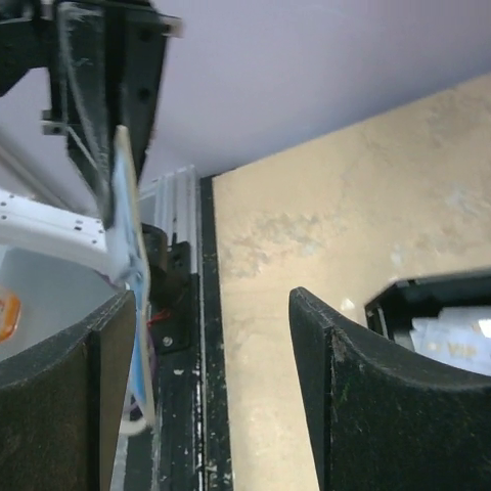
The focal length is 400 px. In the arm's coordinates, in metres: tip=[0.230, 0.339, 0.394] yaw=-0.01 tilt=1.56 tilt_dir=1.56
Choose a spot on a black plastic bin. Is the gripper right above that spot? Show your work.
Black plastic bin: at (419, 297)
Where the gripper would land: (361, 469)
Offset right in the image ≈ 0.106 m
Offset up in the image ≈ 0.154 m
Image right, in the arm's axes = (cos(yaw), sin(yaw)) = (cos(-0.01), sin(-0.01)) = (1.000, -0.010)
Image up, in the arm's axes = (-sin(yaw), cos(yaw)) = (0.010, 1.000)
Move = offset right × image right + offset up × image up = 0.106 × (1.000, -0.010) + 0.154 × (0.010, 1.000) = (0.108, 0.153) m
Goal = tip + move = (0.230, 0.339) + (0.108, 0.153) = (0.338, 0.492) m
Length of the move = √(0.108² + 0.153²) = 0.187 m
Lined up (within 0.02 m)? 0.187 ≥ 0.02, so no
